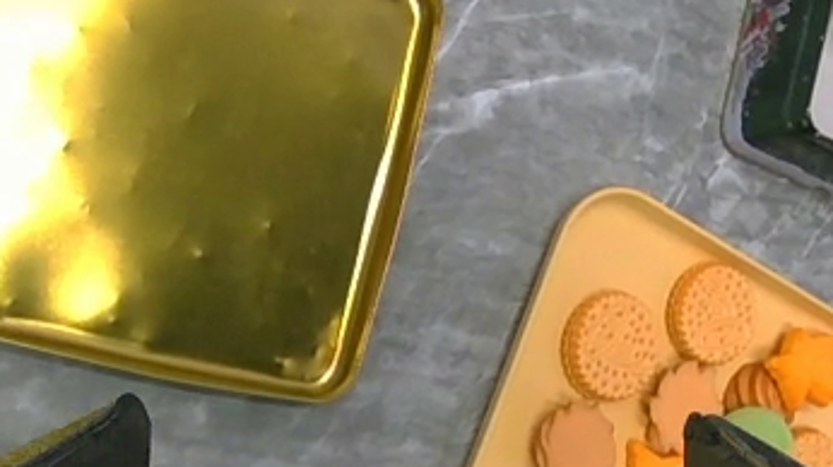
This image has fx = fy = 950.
- State which side of the image the orange cookie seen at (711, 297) should be moved toward to align with the gripper.
- Left.
- How far should the tray seen at (155, 111) move left/right, up/down and forward/back, in the camera's frame, to reach where the orange cookie seen at (711, 297) is?
- Right by 229 millimeters / down by 65 millimeters / forward by 102 millimeters.
